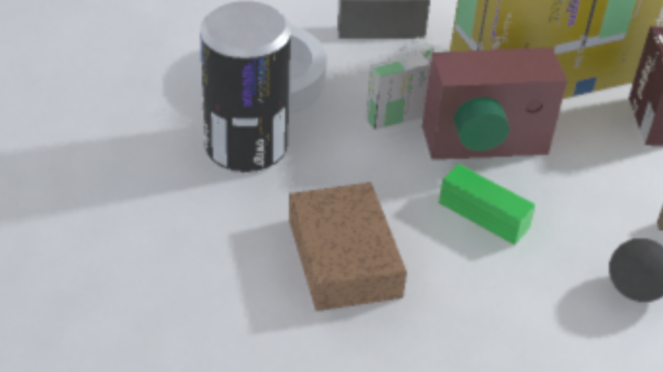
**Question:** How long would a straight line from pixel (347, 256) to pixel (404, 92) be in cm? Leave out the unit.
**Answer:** 18

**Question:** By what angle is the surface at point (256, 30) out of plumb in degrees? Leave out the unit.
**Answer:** 90

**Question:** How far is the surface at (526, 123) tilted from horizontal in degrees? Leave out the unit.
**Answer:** 89

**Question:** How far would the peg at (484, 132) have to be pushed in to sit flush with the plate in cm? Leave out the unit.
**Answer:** 2

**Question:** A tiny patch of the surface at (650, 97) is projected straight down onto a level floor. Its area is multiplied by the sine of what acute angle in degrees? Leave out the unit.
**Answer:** 1

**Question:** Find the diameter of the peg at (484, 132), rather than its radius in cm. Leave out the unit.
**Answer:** 4

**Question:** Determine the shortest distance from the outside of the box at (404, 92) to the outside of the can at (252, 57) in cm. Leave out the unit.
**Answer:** 7

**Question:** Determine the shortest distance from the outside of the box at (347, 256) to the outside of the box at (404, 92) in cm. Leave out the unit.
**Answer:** 9

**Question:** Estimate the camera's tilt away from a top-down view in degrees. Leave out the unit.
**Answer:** 45

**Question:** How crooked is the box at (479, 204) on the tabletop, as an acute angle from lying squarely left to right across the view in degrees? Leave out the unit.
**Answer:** 37

